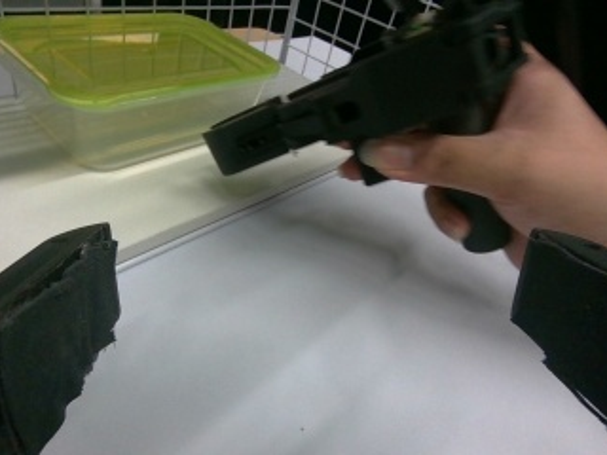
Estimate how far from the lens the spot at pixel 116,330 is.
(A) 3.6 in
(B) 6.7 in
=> (B) 6.7 in
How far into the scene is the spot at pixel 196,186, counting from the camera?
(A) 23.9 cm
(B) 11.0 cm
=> (A) 23.9 cm
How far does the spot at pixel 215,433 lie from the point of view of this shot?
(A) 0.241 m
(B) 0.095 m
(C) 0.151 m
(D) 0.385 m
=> (C) 0.151 m
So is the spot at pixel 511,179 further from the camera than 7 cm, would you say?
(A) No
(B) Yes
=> (B) Yes
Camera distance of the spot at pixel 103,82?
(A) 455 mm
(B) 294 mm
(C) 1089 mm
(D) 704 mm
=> (B) 294 mm
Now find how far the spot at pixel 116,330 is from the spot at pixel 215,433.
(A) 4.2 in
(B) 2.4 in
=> (B) 2.4 in
